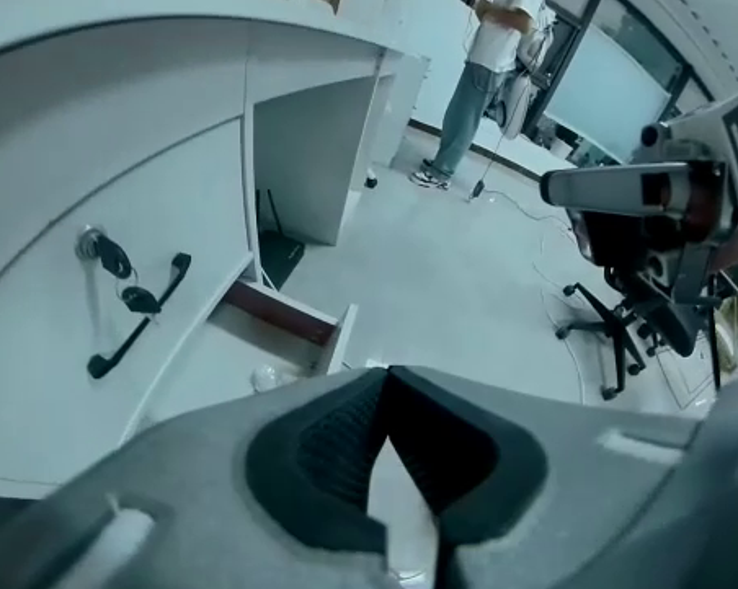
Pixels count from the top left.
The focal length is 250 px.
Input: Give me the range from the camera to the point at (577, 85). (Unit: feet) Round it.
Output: 6
